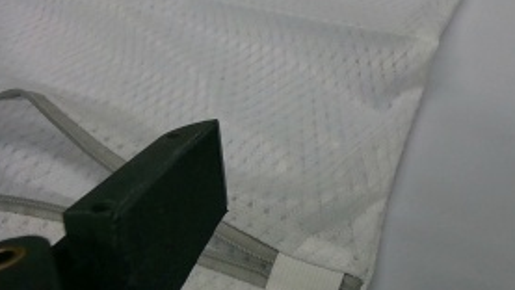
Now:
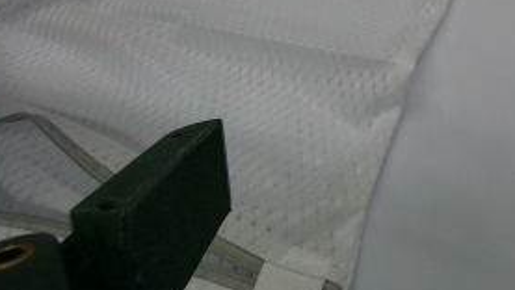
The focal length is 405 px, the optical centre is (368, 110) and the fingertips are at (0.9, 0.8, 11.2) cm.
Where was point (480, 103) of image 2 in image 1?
[507, 83]
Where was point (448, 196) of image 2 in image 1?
[475, 183]
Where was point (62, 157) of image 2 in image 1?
[61, 137]
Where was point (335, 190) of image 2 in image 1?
[354, 176]
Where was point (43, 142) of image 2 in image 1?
[42, 121]
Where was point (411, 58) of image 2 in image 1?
[434, 34]
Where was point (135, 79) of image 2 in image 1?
[138, 55]
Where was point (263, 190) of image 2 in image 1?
[276, 175]
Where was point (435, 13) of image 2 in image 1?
out of view
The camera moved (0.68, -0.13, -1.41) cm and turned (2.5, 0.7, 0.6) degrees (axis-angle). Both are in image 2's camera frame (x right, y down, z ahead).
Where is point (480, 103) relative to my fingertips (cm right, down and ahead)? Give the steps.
In image 1: (507, 83)
Lens distortion: small
Corrected for the turn = (507, 83) rotated by (-2.5, -0.7, -0.6) degrees = (501, 99)
Parallax in x = 501 - 480 = 21 px
Pixels from centre = 501 - 368 = 133 px
Depth = (focal length · move right - pixels from centre · move ahead) / parallax = (405 · 0.68 - 133 · (-1.41)) / 21 = (275.4 - (-187.53)) / 21 = 462.93 / 21 = 22.0 cm
Right of the camera = (x - centre x) · depth / focal length = (480 - 368) · 22.0 / 405 = 6.1 cm
Down from the camera = (y - centre y) · depth / focal length = (103 - 110) · 22.0 / 405 = -0.4 cm
From the fingertips = (right, down, depth) - fingertips = (6.1, -0.4, 22.0) - (0.9, 0.8, 11.2) = (5.2, -1.2, 10.8) cm
Is that point where the fingertips would close? no
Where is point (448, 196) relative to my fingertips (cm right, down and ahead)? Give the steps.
In image 1: (475, 183)
Lens distortion: small
Corrected for the turn = (475, 183) rotated by (-2.5, -0.7, -0.6) degrees = (471, 200)
Parallax in x = 471 - 448 = 23 px
Pixels from centre = 471 - 368 = 103 px
Depth = (focal length · move right - pixels from centre · move ahead) / parallax = (405 · 0.68 - 103 · (-1.41)) / 23 = (275.4 - (-145.23)) / 23 = 420.63 / 23 = 18.3 cm
Right of the camera = (x - centre x) · depth / focal length = (448 - 368) · 18.3 / 405 = 3.6 cm
Down from the camera = (y - centre y) · depth / focal length = (196 - 110) · 18.3 / 405 = 3.9 cm
From the fingertips = (right, down, depth) - fingertips = (3.6, 3.9, 18.3) - (0.9, 0.8, 11.2) = (2.7, 3.1, 7.1) cm
Is that point where the fingertips would close? no
